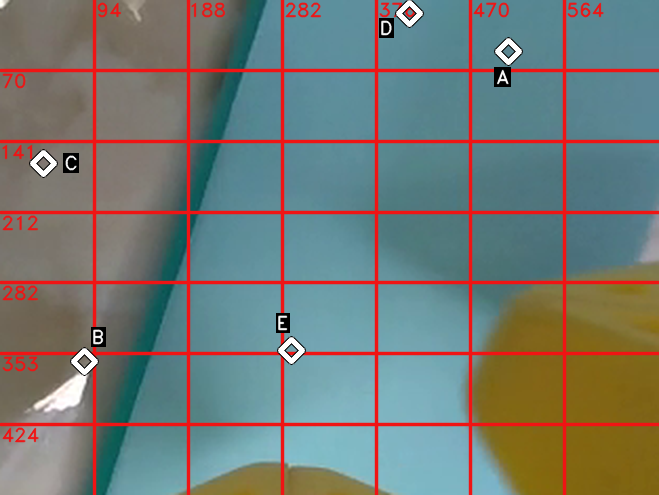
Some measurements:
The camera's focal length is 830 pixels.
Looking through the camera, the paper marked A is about 120 mm away.
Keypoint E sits 116 mm from the camera.
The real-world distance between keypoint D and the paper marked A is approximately 18 mm.
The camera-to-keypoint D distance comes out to 112 mm.
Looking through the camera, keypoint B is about 102 mm away.
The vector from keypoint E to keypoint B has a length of 29 mm.
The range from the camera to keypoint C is 90 mm.
